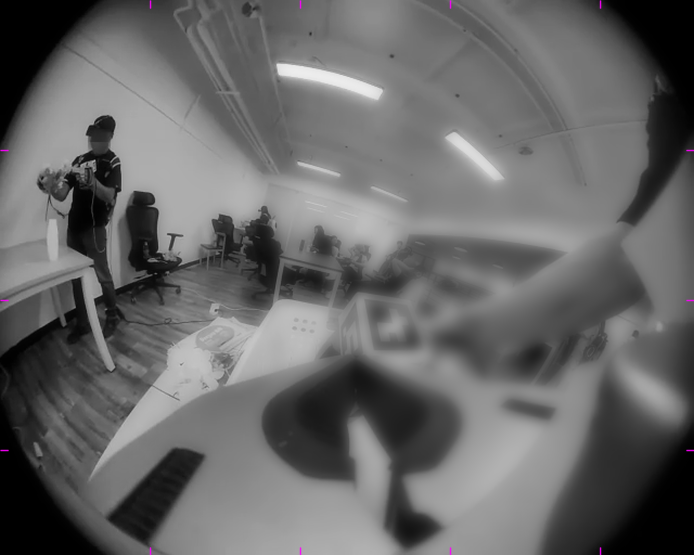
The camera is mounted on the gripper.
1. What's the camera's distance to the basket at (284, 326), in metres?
About 0.26 metres from the camera.
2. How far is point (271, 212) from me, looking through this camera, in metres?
Roughly 4.94 metres from the viewpoint.
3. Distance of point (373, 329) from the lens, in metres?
The depth is 0.13 metres.
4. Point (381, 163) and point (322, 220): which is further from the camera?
I think point (322, 220).
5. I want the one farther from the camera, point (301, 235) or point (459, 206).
Looks like point (301, 235).
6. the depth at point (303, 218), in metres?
The camera is 5.18 metres from point (303, 218).
